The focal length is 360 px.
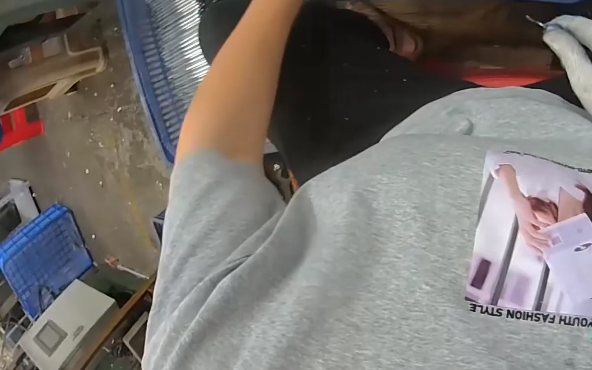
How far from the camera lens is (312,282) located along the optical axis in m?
0.171

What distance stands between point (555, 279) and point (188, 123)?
29.3 centimetres

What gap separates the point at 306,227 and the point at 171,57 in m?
0.769

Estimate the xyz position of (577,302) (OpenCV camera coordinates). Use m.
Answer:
(0.126, 0.057, 0.123)

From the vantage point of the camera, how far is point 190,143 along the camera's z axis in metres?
0.300

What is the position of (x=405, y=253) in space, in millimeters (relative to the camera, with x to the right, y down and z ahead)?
(53, 34, 171)

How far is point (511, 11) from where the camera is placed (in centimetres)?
58.9

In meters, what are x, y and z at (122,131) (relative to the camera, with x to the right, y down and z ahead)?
(-0.719, -0.208, 1.334)

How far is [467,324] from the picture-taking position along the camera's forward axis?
0.143 m

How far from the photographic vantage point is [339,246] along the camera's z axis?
17.8cm

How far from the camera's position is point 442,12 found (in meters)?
0.652

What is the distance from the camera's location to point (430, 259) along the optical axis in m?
0.165

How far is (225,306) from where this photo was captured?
0.589 feet

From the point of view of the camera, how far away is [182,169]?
0.281 m

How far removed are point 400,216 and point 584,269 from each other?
99 millimetres
